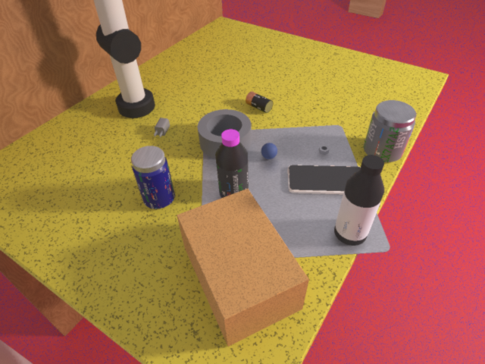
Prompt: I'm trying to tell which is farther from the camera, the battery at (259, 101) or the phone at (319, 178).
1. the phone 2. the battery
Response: 2.

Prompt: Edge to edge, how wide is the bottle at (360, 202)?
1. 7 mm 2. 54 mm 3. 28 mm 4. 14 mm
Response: 2.

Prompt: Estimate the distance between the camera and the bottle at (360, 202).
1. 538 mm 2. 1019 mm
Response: 1.

